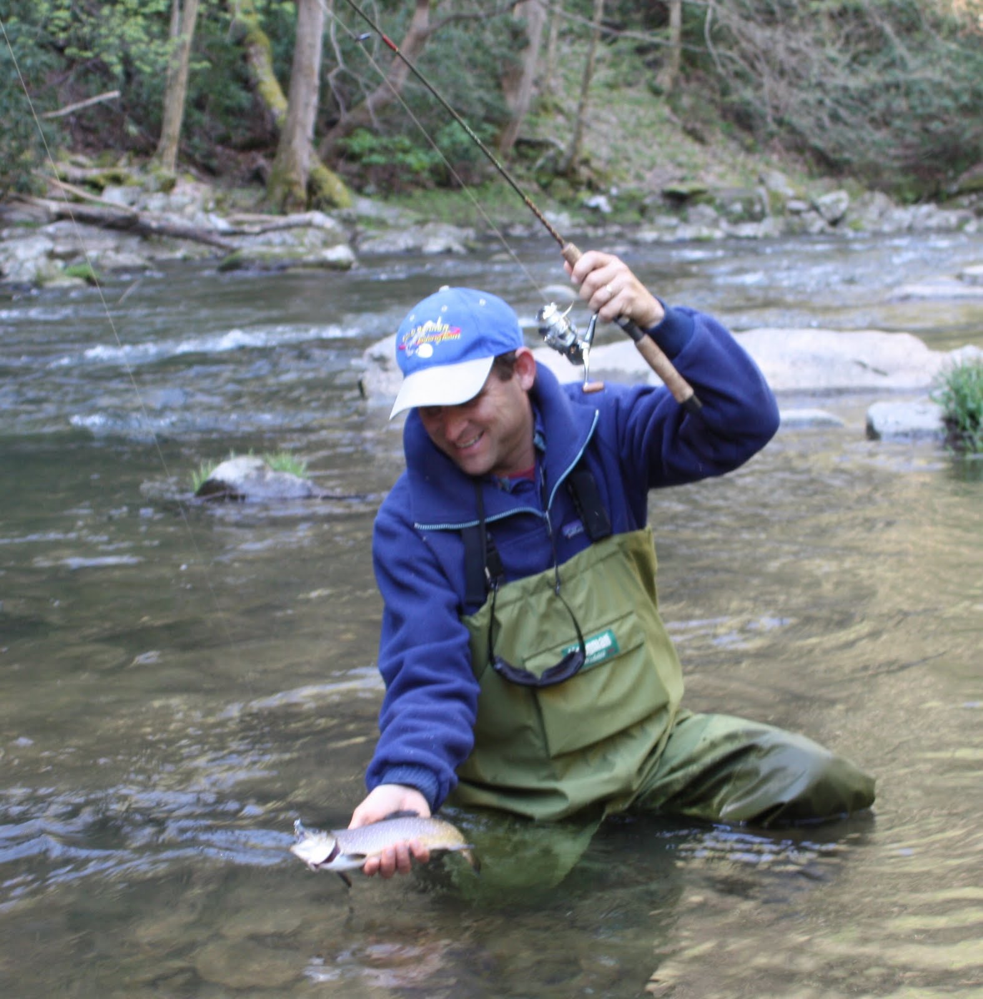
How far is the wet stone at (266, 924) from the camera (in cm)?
260.5
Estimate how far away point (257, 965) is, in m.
2.42
